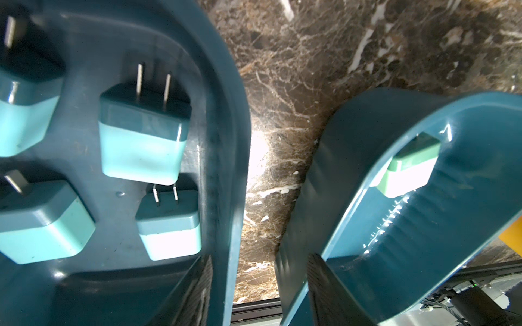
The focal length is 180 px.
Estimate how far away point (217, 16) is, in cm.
9.9
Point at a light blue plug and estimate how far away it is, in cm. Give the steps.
Position in the image: (46, 221)
Edge pixels: (47, 181), (47, 260)
Span in the image = 260 − 181 = 79 px
True span ≈ 5.0 cm
Distance = focal length × true span ÷ span in the image = 180 × 5.0 ÷ 79 = 11.4 cm
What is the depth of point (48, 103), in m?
0.09
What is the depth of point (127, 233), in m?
0.16
